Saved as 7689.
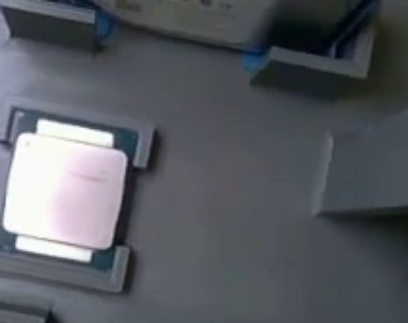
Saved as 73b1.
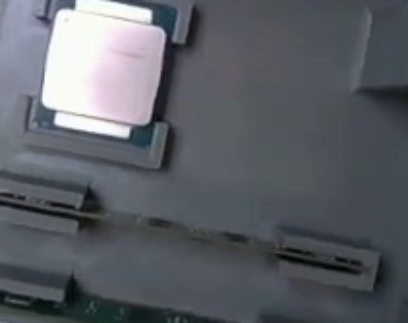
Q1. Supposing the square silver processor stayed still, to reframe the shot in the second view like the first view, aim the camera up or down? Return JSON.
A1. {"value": "up"}

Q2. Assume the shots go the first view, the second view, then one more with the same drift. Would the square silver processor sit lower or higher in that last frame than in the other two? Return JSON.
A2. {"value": "higher"}

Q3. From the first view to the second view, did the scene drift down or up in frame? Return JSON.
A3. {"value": "up"}

